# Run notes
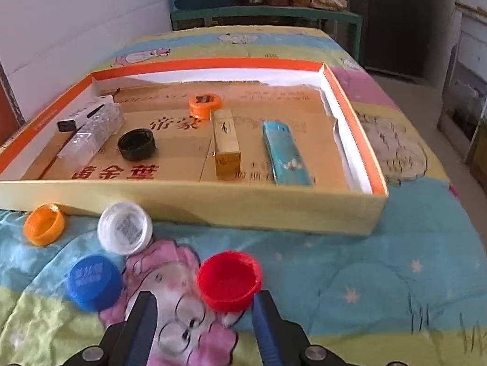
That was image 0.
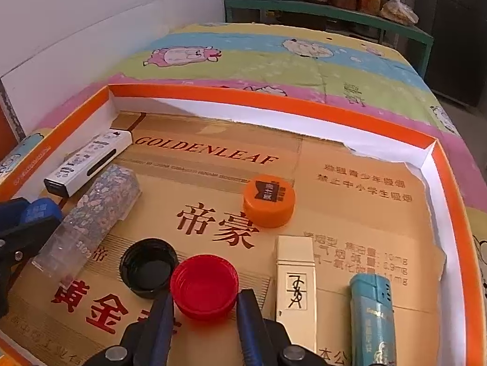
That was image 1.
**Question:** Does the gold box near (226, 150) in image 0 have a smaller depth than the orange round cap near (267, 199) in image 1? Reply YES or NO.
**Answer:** NO

